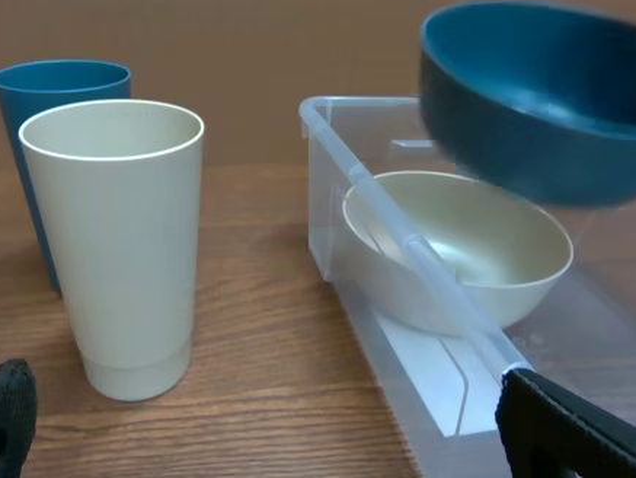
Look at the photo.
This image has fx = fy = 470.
Question: does the container at <623, 334> fall within 11 inches of gripper tips
(yes/no)
Answer: no

Question: In the wrist camera image, does the gripper need to move up or down to point straight at the blue bowl at <536, 67>?
Answer: up

Question: Hey, is the blue cup at <28, 98> within 8 inches of your fingertips right now? (yes/no)
Answer: no

Question: What side-to-side motion aligns the claw with the blue bowl at <536, 67>? Roughly is fine.
Answer: 8 inches right

Question: How far does the hand need to go straight ahead to be even with the white bowl at <497, 238>? Roughly is fine.
Answer: 11 inches

Question: 5 inches forward along the gripper axis — would that still leave it short of the blue bowl at <536, 67>? (yes/no)
Answer: yes

Question: Left or right: where is the white bowl at <497, 238> relative to the jaws?
Answer: right

